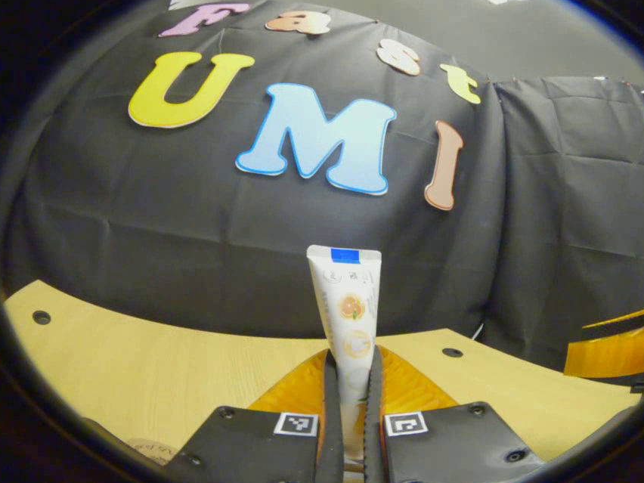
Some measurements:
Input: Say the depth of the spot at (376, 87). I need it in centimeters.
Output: 69.3
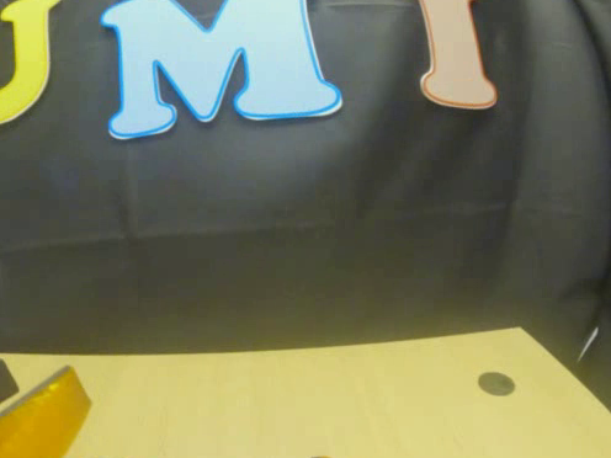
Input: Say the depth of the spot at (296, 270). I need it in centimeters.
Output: 64.1
